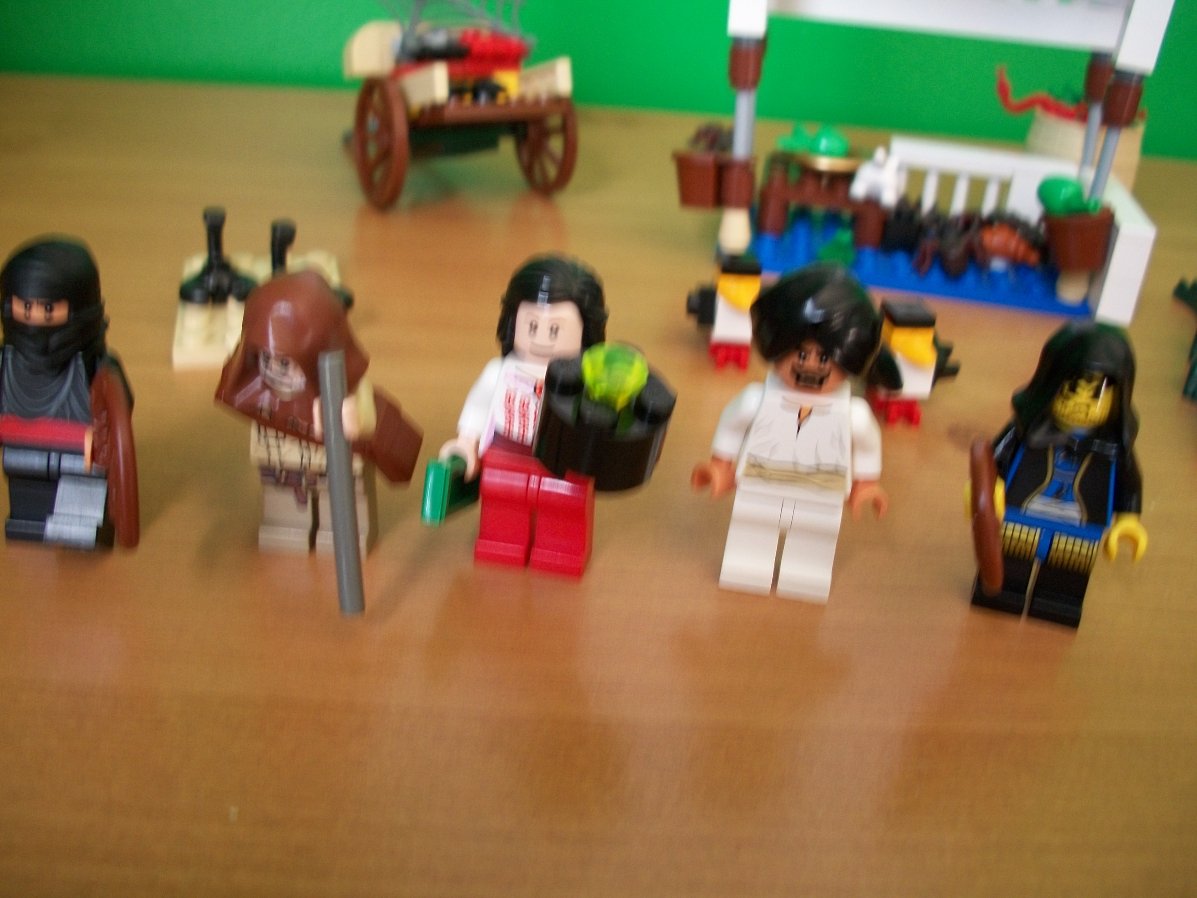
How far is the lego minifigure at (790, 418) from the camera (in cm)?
16.8
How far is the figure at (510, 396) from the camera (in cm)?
16.8
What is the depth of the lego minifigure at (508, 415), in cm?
16.8
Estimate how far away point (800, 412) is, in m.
0.161
